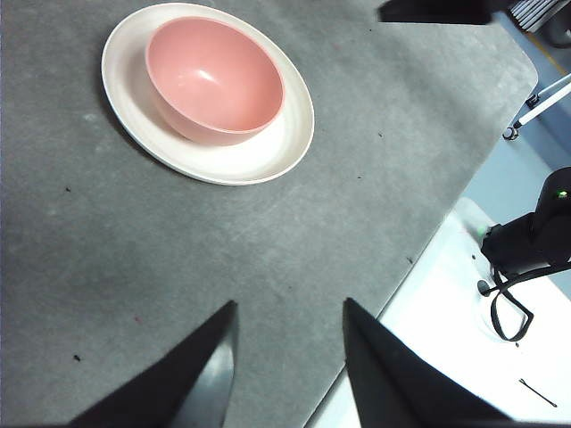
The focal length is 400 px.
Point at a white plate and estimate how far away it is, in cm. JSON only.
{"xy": [270, 153], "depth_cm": 40.7}
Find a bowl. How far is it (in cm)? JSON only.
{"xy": [217, 82], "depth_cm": 41.1}
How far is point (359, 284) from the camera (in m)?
0.40
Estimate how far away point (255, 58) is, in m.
0.39
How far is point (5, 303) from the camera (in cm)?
26.1
